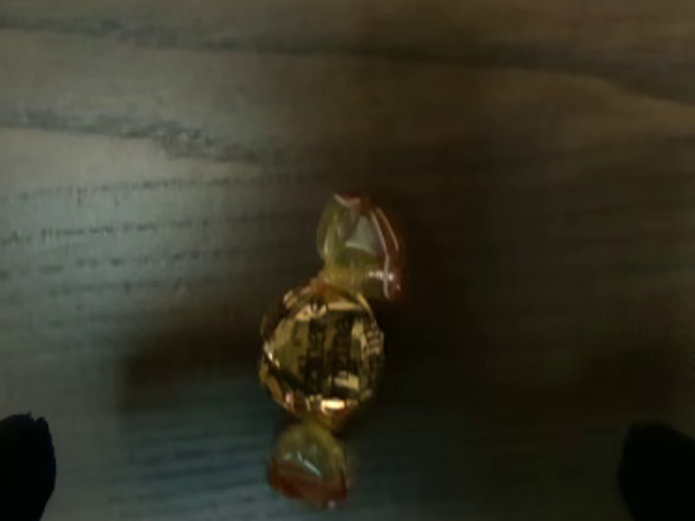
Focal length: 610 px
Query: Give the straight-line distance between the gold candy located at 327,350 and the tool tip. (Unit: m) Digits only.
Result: 0.012
